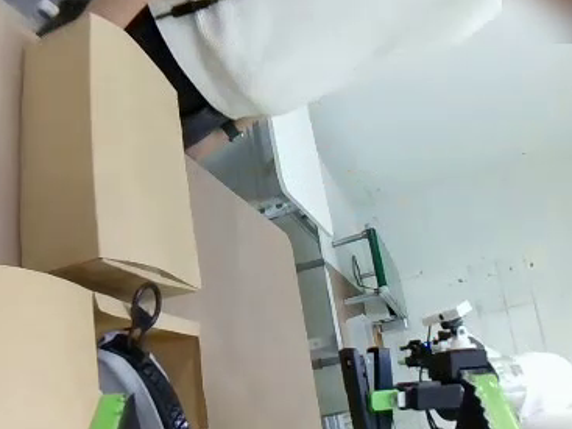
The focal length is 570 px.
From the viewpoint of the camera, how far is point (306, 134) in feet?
6.264

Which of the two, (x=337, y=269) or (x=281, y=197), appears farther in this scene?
(x=337, y=269)

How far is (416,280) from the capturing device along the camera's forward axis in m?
3.802

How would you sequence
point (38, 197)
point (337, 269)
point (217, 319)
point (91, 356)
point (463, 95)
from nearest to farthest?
point (91, 356), point (38, 197), point (217, 319), point (337, 269), point (463, 95)

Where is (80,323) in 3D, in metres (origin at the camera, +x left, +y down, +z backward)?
(0.143, 0.075, -0.371)

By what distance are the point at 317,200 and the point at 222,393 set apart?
3.650 ft

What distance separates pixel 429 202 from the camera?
3.986 meters

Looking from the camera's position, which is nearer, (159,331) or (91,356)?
(91,356)

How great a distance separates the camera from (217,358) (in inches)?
30.49

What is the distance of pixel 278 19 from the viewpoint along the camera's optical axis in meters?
0.814

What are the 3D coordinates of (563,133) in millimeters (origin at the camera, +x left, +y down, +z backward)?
(-1907, -580, -3554)

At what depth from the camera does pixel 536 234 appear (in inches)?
143.09

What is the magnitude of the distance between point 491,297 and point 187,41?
3231 mm

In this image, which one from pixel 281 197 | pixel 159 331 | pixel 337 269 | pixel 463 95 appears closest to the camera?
pixel 159 331

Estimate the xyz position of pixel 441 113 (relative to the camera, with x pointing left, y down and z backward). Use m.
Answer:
(-0.952, -0.626, -3.340)

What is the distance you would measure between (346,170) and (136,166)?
3.369m

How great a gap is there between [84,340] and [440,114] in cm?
325.7

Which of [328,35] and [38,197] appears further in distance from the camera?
[328,35]

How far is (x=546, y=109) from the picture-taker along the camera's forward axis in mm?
3326

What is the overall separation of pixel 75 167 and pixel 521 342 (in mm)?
3529

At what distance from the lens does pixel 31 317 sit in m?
0.328

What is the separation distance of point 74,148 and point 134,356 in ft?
0.579

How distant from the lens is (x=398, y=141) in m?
3.583
